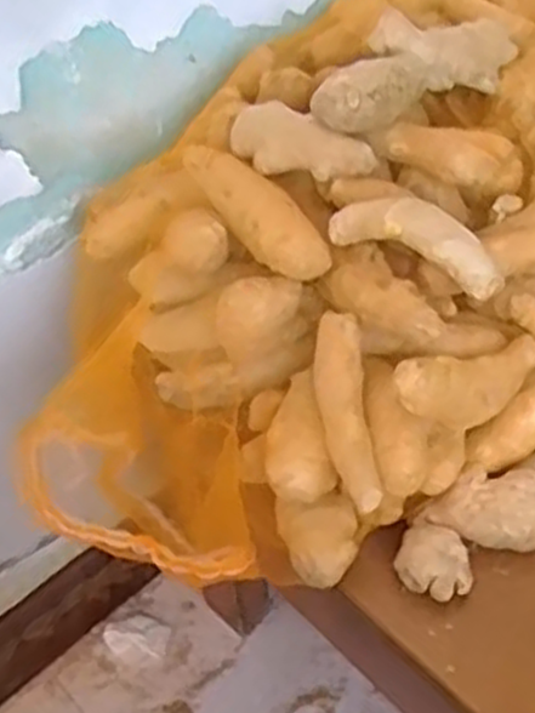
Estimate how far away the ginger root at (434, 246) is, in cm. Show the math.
Endpoints: (330, 217), (503, 284)
Real size: about 9.3 cm
Size in the image = sqrt((503 - 330)^2 + (284 - 217)^2) = 186 px
Focal length: about 940 px
Distance from the camera = focal length * real size / size in the image = 940 * 9.3 / 186 = 47.0 cm
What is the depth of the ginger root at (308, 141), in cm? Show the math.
Endpoints: (235, 117), (368, 175)
Real size: about 7.7 cm
Size in the image = sqrt((368 - 235)^2 + (175 - 117)^2) = 145 px
Distance from the camera = focal length * real size / size in the image = 940 * 7.7 / 145 = 49.9 cm
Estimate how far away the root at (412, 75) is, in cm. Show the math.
Endpoints: (309, 108), (513, 41)
Real size: about 11.8 cm
Size in the image = sqrt((513 - 309)^2 + (108 - 41)^2) = 215 px
Distance from the camera = focal length * real size / size in the image = 940 * 11.8 / 215 = 51.6 cm
